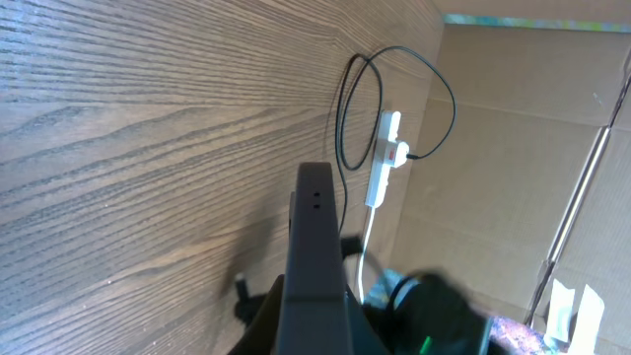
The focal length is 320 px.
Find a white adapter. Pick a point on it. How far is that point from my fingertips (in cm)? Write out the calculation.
Where the fingertips would meet: pixel (313, 291), depth ≈ 9.5 cm
White adapter: pixel (390, 149), depth ≈ 63.6 cm
Forward = object depth - fingertip depth = 63.6 - 9.5 = 54.1 cm
Right of the fingertips ≈ 14.8 cm
Down from the fingertips ≈ -9.1 cm
Total distance = √(forward² + right² + down²) = √(54.1² + 14.8² + (-9.1)²) = 56.8 cm
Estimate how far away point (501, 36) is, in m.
0.848
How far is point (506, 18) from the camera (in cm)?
78.9
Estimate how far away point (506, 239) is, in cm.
93.1
